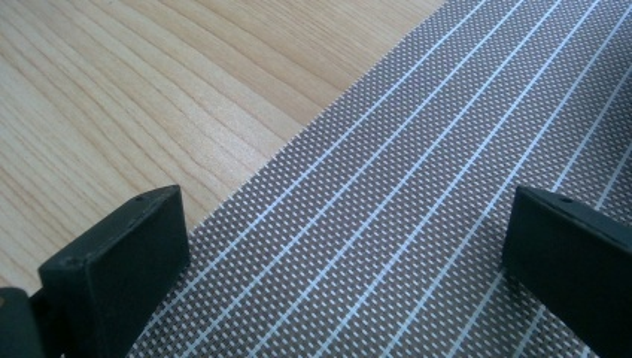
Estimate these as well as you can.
Operator: I'm checking: point [304, 205] further than 250 mm from the camera?
[A] No [B] Yes
Robot: [A]
Operator: Has point [172, 64] got more than 80 mm of space between it and the camera?
[A] Yes [B] No
Robot: [A]
Operator: How far into the scene is point [27, 29], counting from the camera?
[A] 203 mm [B] 142 mm [C] 99 mm
Robot: [B]
Operator: What is the depth value of point [66, 234]?
[A] 63 mm [B] 99 mm
Robot: [B]
Operator: If I'm looking through this camera, how far away is point [362, 249]?
[A] 145 mm [B] 96 mm
Robot: [B]
Operator: What depth does the camera see point [391, 276] at?
[A] 184 mm [B] 93 mm
Robot: [B]
